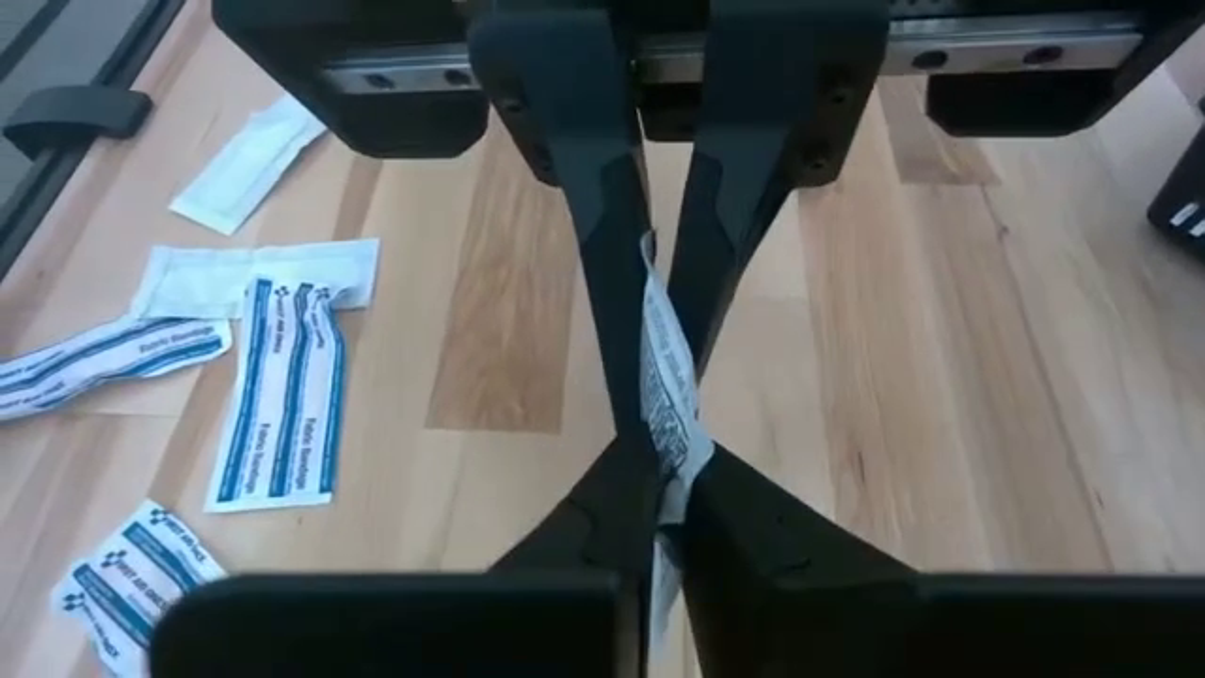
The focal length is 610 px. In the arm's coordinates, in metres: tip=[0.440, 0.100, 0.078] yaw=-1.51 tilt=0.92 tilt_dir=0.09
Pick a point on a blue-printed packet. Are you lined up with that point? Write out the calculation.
Blue-printed packet: pixel (153, 564)
Going straight down, the gripper lands at: (664, 444)
Error right in the picture ≈ -0.148 m
Error up in the picture ≈ -0.004 m
Picture right, in the arm's axes = (cos(yaw), sin(yaw)) = (cos(-1.51), sin(-1.51)) = (0.061, -0.998)
Picture up, in the arm's axes = (-sin(yaw), cos(yaw)) = (0.998, 0.061)
Move = error right * picture right + error up * picture up = -0.148 * (0.061, -0.998) + (-0.004) * (0.998, 0.061) = (-0.013, 0.147) m
Target = tip + move = (0.440, 0.100) + (-0.013, 0.147) = (0.427, 0.247) m
Length of the move = sqrt((-0.013)^2 + 0.147^2) = 0.148 m
Lined up (within 0.02 m)? 0.148 >= 0.02, so no
